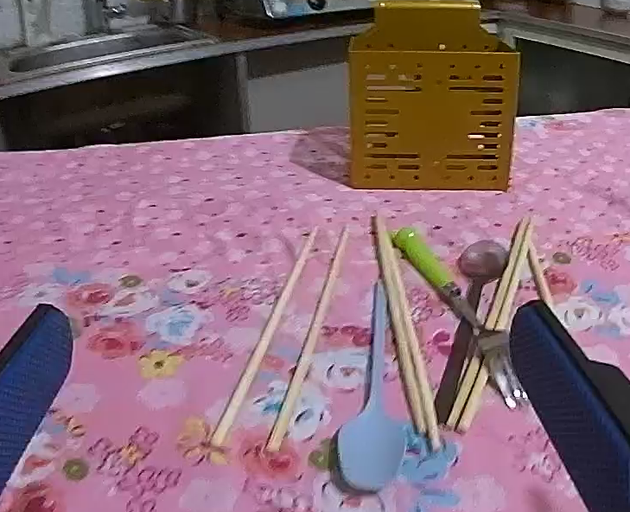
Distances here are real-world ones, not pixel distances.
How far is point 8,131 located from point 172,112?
1.295 ft

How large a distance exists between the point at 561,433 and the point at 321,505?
160mm

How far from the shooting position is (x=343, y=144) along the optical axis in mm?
577

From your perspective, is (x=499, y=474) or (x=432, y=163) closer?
(x=499, y=474)

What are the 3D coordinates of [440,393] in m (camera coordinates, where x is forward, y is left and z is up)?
(0.278, -0.067, -0.076)

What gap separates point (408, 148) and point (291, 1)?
912 millimetres

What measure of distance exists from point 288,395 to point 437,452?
0.272ft

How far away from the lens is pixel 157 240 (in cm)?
41.7

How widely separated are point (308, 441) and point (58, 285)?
22.1cm

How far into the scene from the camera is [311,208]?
0.45 meters

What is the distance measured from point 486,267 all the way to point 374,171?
161 millimetres

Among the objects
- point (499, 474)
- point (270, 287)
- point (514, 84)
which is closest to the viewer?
point (499, 474)

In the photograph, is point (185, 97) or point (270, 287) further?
point (185, 97)

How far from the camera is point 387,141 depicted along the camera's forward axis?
46.5 centimetres

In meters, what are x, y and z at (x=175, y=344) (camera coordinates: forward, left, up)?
(0.314, 0.083, -0.055)

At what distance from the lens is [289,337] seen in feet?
1.05

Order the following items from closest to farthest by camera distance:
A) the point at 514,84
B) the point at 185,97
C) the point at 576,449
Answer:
1. the point at 576,449
2. the point at 514,84
3. the point at 185,97

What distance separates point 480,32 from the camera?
18.52 inches

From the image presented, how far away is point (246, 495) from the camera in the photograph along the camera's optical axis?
8.85 inches

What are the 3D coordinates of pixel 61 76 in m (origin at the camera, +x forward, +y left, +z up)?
(0.934, 0.506, 0.343)

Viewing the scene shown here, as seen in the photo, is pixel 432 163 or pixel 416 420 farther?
pixel 432 163

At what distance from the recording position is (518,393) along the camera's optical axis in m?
0.27

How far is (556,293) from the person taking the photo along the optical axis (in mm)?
340
